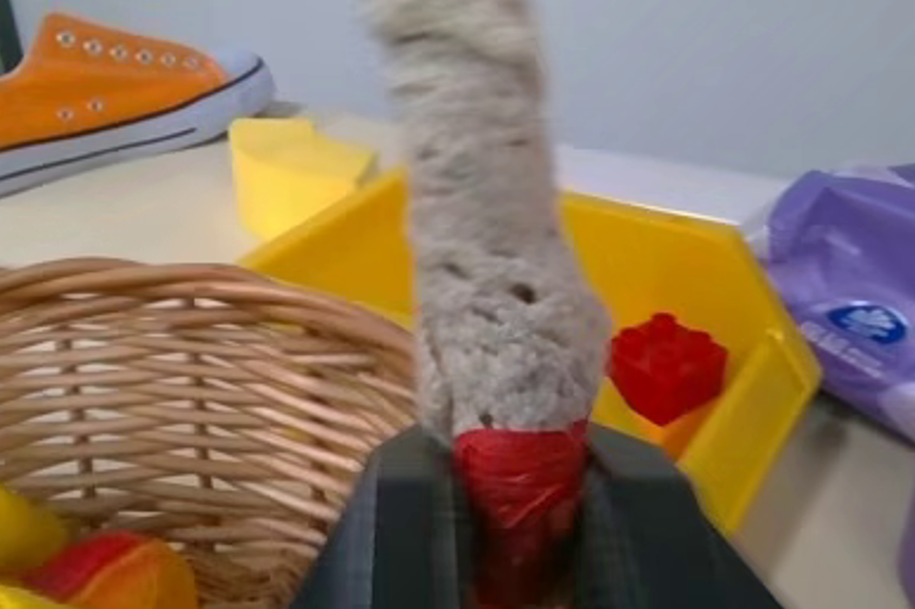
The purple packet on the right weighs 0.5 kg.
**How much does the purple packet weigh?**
0.5 kg

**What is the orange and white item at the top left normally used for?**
It is a shoe, worn on the foot for walking.

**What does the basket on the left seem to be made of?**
Woven wicker

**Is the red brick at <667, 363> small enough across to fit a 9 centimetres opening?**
yes

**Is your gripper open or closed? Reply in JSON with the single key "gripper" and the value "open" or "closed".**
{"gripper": "closed"}

